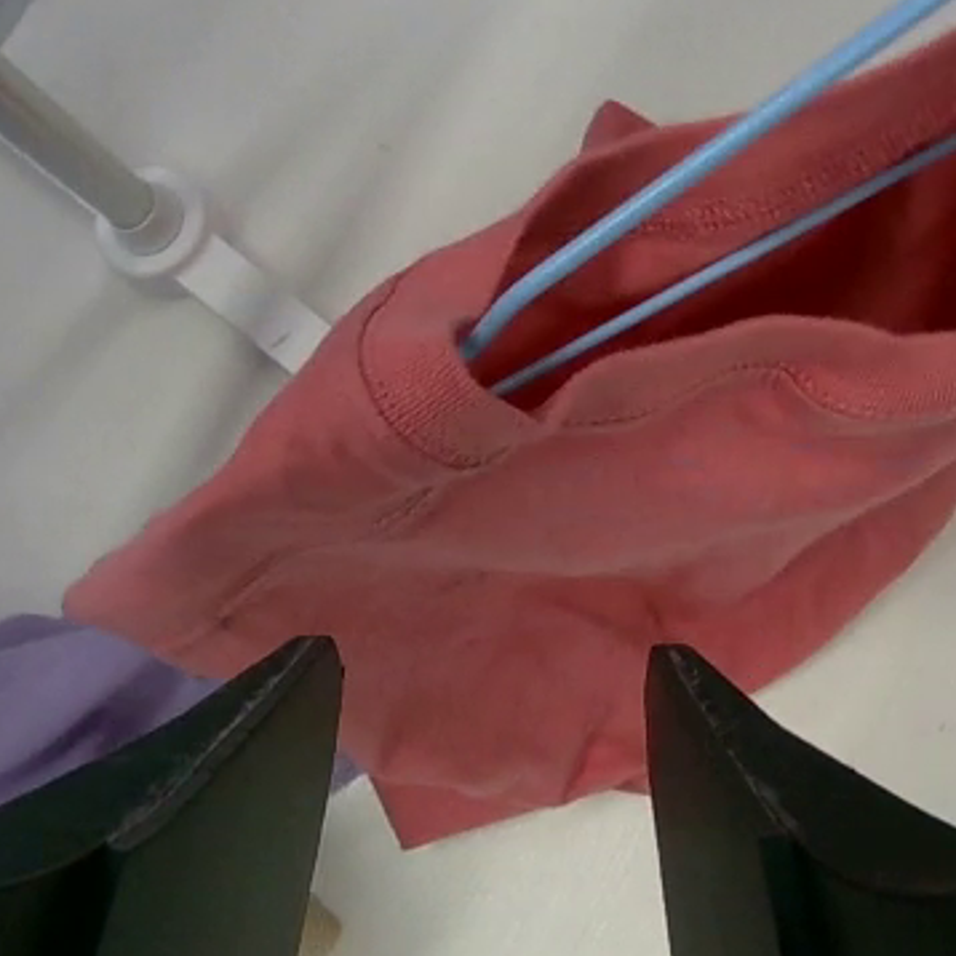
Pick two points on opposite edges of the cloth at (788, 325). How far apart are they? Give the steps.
Physical size ≈ 22.4 cm
Endpoints: (614, 107), (943, 520)
Size in the image = √((943 − 614)² + (520 − 107)²) = 528 px
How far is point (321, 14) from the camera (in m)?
0.532
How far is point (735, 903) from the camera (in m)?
0.090
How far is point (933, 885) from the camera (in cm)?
6.4
